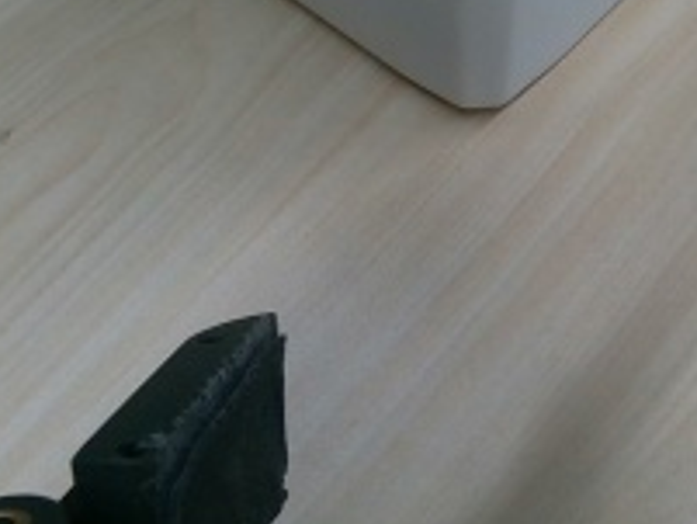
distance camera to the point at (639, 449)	15.4 cm.
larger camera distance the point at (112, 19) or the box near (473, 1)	The point at (112, 19).
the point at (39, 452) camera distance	17.7 cm.
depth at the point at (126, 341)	18.5 cm.
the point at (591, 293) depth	17.0 cm.
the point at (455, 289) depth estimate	17.6 cm.
